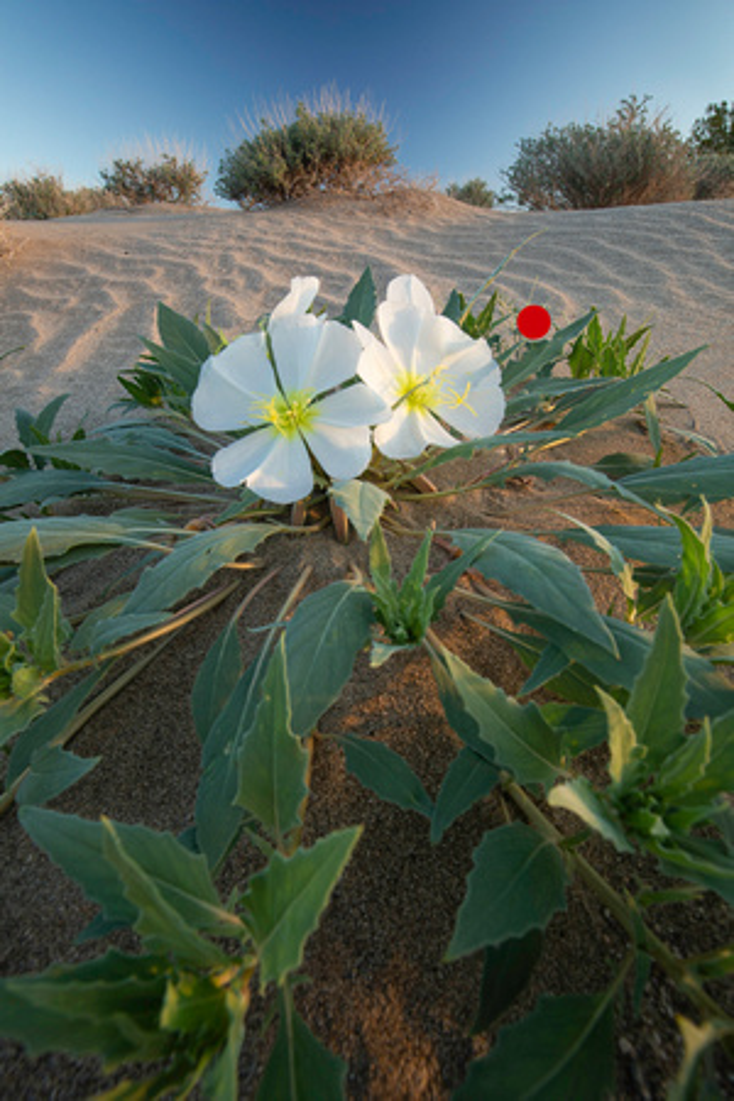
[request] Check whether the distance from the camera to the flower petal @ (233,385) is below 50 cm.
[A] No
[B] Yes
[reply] B
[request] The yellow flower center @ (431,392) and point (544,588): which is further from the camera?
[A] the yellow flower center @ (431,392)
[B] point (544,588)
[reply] A
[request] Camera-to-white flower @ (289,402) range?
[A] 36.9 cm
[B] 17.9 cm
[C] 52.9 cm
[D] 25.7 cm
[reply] D
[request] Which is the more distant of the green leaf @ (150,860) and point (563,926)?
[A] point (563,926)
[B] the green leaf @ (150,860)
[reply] A
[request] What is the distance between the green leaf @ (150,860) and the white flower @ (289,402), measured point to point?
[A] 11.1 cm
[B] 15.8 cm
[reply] B
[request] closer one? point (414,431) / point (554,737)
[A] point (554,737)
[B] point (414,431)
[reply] A
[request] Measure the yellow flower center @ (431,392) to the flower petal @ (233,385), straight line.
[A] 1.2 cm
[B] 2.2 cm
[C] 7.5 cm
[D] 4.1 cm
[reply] C
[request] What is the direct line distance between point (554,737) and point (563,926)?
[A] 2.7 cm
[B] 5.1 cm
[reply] B
